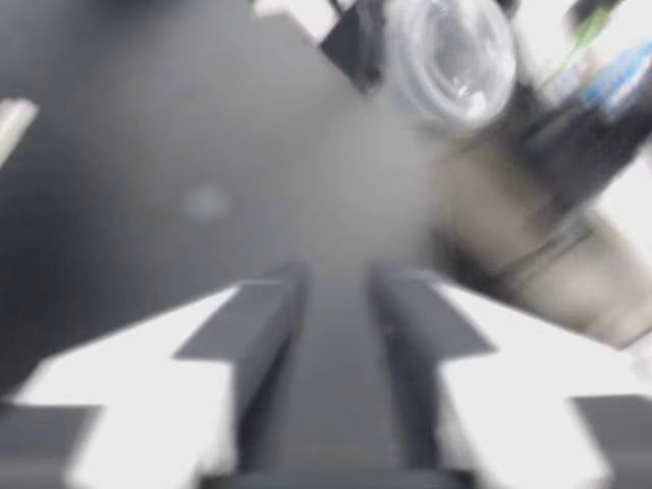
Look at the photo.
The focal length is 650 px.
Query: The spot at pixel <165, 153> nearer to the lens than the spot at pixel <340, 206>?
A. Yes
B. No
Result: A
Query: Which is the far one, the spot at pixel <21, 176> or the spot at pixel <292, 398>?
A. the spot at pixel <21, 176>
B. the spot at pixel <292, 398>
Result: B
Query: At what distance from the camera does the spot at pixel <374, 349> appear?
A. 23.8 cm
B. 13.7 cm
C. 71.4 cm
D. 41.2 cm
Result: D
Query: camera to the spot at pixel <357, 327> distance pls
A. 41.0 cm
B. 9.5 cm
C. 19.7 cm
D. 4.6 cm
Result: A
